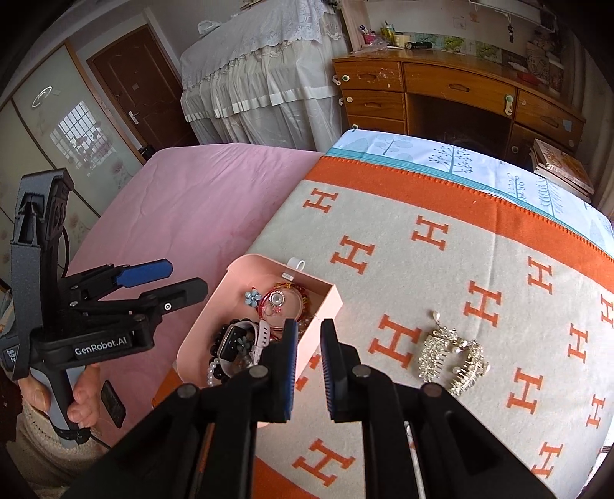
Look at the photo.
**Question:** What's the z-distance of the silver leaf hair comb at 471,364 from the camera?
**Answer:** about 6.8 in

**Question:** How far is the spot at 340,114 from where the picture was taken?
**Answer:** about 44.4 in

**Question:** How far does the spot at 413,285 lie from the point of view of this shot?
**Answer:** about 9.7 in

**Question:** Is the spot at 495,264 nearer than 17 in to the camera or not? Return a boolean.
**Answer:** true

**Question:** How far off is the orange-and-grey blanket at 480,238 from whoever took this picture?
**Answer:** about 9.7 in

